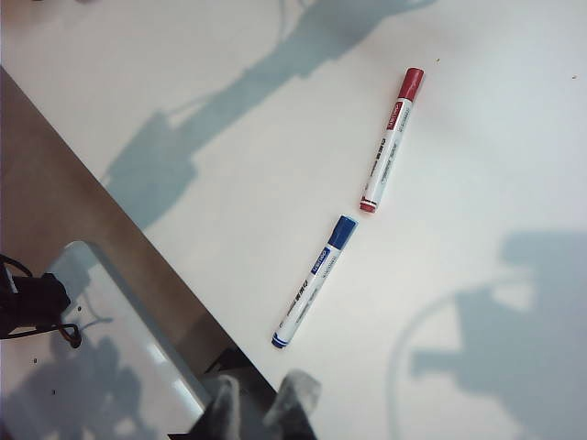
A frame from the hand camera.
1. How far does the red-ended white marker at x=400, y=114 sit from the gripper fingertips? Report lengths in centimeters.
roughly 35.0cm
2. What is the forward (approach-axis) distance from the jaw tips to the blue marker at x=345, y=226? Report lengths in centimeters.
roughly 27.7cm
3. For the next grasp on the blue marker at x=345, y=226, shift left or shift right?
right
